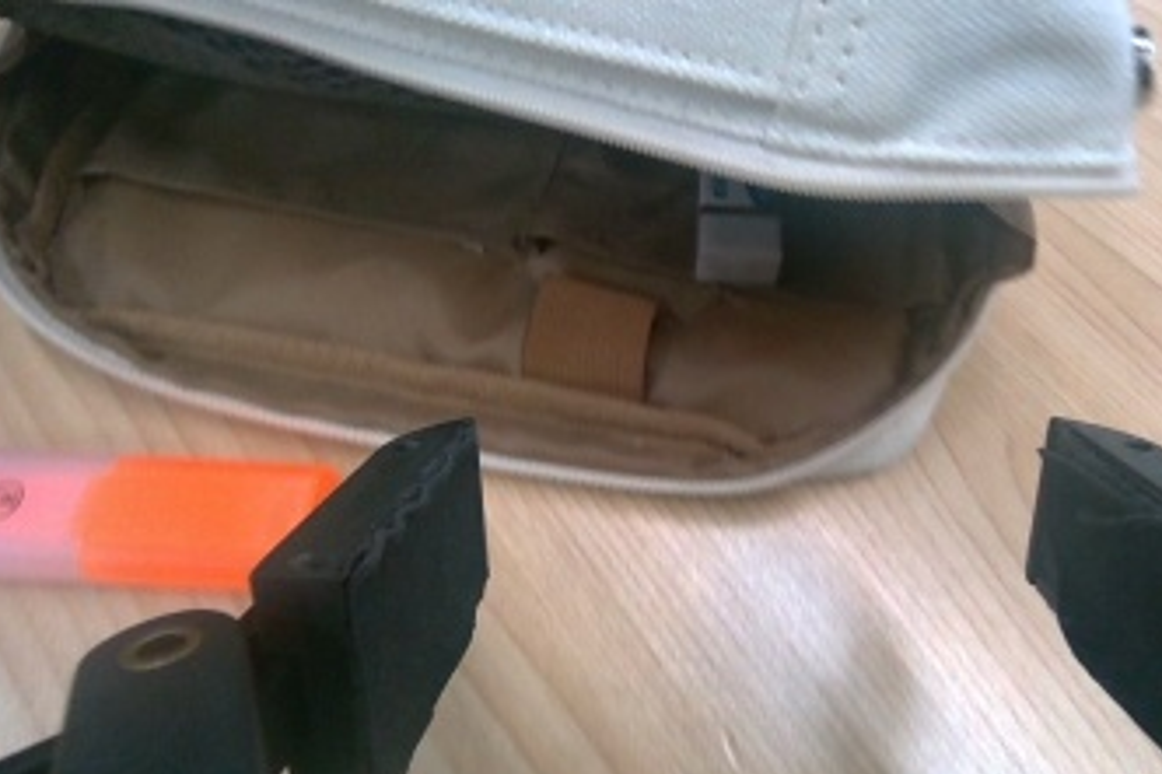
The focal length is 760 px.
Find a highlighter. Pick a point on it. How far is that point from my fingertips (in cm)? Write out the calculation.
Where the fingertips would meet: pixel (752, 463), depth ~ 11.2 cm
Highlighter: pixel (103, 520), depth ~ 13.9 cm
Forward = object depth - fingertip depth = 13.9 - 11.2 = 2.7 cm
Right of the fingertips ~ -11.7 cm
Down from the fingertips ~ 1.2 cm
Total distance = sqrt(forward**2 + right**2 + down**2) = sqrt(2.7**2 + (-11.7)**2 + 1.2**2) = 12.1 cm
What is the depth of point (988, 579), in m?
0.148
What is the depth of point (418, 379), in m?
0.158
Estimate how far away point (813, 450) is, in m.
0.153
